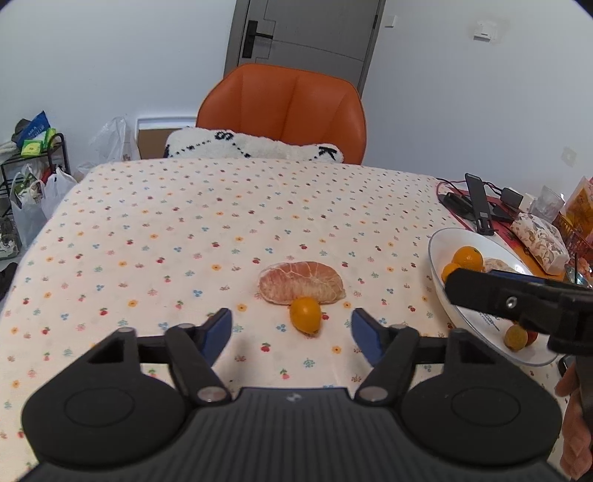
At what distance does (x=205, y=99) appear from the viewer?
2.219 ft

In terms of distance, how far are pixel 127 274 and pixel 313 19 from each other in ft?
5.54

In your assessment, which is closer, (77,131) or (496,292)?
(496,292)

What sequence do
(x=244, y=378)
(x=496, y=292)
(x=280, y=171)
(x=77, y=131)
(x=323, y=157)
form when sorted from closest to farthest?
(x=496, y=292)
(x=244, y=378)
(x=280, y=171)
(x=323, y=157)
(x=77, y=131)

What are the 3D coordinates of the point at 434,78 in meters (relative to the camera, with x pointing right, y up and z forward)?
(0.677, 0.817, 1.014)

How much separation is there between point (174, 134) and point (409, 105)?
45.96 inches

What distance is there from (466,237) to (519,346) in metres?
0.16

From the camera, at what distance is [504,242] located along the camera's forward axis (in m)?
0.41

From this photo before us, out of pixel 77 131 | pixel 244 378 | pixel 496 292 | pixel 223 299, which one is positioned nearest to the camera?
pixel 496 292

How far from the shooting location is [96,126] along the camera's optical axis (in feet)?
3.94

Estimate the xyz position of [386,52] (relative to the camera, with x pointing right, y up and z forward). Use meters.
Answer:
(0.555, 1.173, 1.287)

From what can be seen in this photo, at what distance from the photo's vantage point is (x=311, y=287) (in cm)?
22.2

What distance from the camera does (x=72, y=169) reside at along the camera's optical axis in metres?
1.28

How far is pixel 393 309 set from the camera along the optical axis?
237 millimetres

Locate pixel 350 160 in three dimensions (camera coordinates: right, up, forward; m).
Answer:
(0.149, 0.228, 0.687)

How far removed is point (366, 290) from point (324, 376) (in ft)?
0.33

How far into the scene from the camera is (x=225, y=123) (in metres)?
0.70

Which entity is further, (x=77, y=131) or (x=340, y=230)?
(x=77, y=131)

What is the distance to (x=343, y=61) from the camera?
1.42 metres

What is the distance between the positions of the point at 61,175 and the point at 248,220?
1239 mm

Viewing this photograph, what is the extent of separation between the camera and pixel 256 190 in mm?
365

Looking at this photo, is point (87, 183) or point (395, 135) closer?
point (87, 183)

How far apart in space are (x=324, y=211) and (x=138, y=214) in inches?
8.99
